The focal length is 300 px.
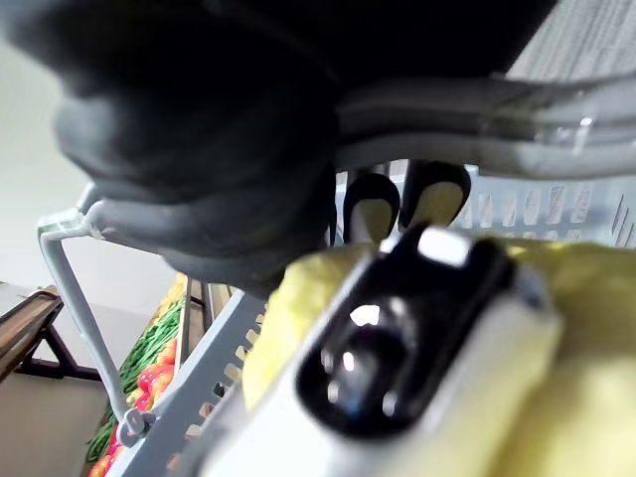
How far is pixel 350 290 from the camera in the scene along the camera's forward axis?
6.8 cm

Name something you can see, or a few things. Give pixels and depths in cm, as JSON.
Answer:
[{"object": "grey handle bars", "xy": [478, 130], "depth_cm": 6.3}]

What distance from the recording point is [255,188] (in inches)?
2.42

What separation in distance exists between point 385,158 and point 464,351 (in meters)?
0.045

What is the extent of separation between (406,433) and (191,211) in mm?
59

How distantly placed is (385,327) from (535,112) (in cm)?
5.5

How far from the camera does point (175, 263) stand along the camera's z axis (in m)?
0.075

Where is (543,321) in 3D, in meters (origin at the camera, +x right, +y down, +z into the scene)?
(0.044, 0.013, 0.057)

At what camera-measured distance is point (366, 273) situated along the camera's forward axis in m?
0.069

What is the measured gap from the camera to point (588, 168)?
6.5 centimetres

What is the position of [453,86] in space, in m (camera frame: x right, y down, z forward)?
(0.029, -0.033, 0.061)

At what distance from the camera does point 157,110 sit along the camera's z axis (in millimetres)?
48

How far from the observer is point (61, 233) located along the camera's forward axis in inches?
6.38

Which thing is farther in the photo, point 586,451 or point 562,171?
point 562,171

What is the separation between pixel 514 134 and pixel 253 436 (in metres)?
0.084

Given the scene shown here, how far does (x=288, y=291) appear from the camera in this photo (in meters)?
0.077
